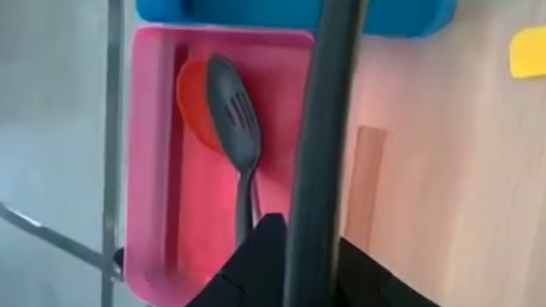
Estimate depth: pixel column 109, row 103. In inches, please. 72.9 in
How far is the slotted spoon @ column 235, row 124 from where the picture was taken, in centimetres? 40.2 cm
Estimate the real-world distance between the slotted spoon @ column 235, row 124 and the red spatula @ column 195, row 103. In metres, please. 0.052 m
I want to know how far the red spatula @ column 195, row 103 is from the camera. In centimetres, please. 43.1 cm
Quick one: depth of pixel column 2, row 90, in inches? 88.9 in
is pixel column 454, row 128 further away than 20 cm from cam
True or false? True
